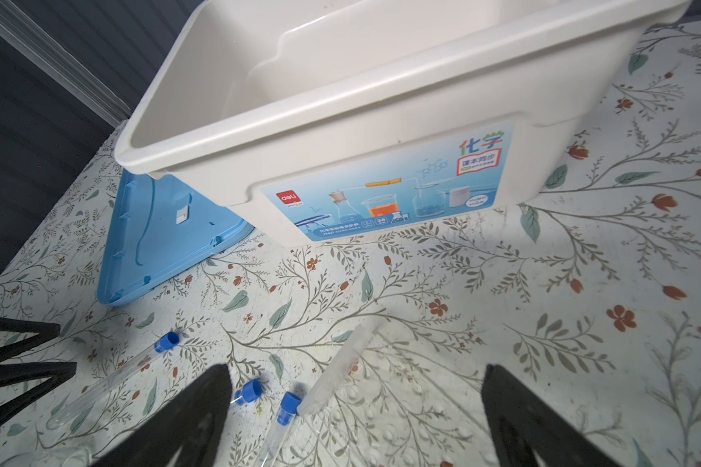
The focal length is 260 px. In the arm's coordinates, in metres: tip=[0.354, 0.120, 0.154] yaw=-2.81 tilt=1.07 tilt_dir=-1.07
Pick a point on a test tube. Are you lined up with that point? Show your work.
Test tube: pixel (165, 344)
Going straight down, the gripper lands at: (405, 397)
Error right in the picture ≈ -0.254 m
Error up in the picture ≈ 0.051 m
Picture right, in the arm's axes = (cos(yaw), sin(yaw)) = (cos(-2.81), sin(-2.81)) = (-0.946, -0.326)
Picture up, in the arm's axes = (-sin(yaw), cos(yaw)) = (0.326, -0.946)
Move = error right × picture right + error up × picture up = -0.254 × (-0.946, -0.326) + 0.051 × (0.326, -0.946) = (0.257, 0.035) m
Target = tip + move = (0.354, 0.120) + (0.257, 0.035) = (0.611, 0.155) m
Length of the move = √(0.257² + 0.035²) = 0.259 m
Lined up (within 0.02 m)? 0.259 ≥ 0.02, so no
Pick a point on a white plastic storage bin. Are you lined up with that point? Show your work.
White plastic storage bin: pixel (343, 118)
Going straight down, the gripper lands at: (405, 397)
Error right in the picture ≈ -0.001 m
Error up in the picture ≈ 0.119 m
Picture right, in the arm's axes = (cos(yaw), sin(yaw)) = (cos(-2.81), sin(-2.81)) = (-0.946, -0.326)
Picture up, in the arm's axes = (-sin(yaw), cos(yaw)) = (0.326, -0.946)
Move = error right × picture right + error up × picture up = -0.001 × (-0.946, -0.326) + 0.119 × (0.326, -0.946) = (0.040, -0.112) m
Target = tip + move = (0.354, 0.120) + (0.040, -0.112) = (0.394, 0.008) m
Length of the move = √(0.040² + (-0.112)²) = 0.119 m
Lined up (within 0.02 m)? 0.119 ≥ 0.02, so no
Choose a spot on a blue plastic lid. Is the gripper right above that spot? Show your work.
Blue plastic lid: pixel (246, 396)
Going straight down, the gripper lands at: (405, 397)
Error right in the picture ≈ -0.138 m
Error up in the picture ≈ 0.003 m
Picture right, in the arm's axes = (cos(yaw), sin(yaw)) = (cos(-2.81), sin(-2.81)) = (-0.946, -0.326)
Picture up, in the arm's axes = (-sin(yaw), cos(yaw)) = (0.326, -0.946)
Move = error right × picture right + error up × picture up = -0.138 × (-0.946, -0.326) + 0.003 × (0.326, -0.946) = (0.132, 0.042) m
Target = tip + move = (0.354, 0.120) + (0.132, 0.042) = (0.486, 0.162) m
Length of the move = √(0.132² + 0.042²) = 0.139 m
Lined up (within 0.02 m)? 0.139 ≥ 0.02, so no
